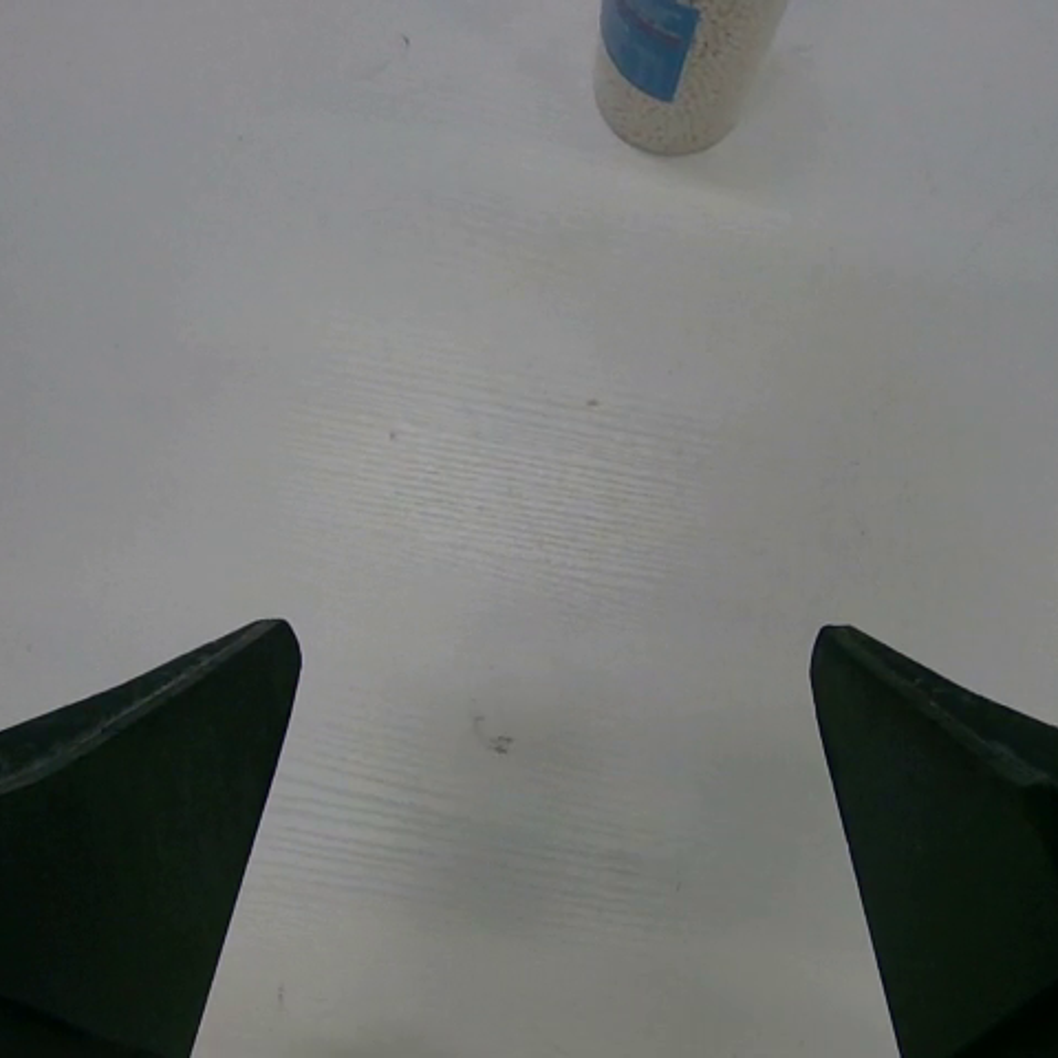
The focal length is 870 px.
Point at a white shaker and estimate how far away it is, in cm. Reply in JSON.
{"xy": [675, 60], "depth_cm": 27.1}
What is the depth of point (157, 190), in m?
0.318
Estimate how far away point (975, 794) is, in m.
0.090
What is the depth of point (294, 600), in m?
0.311
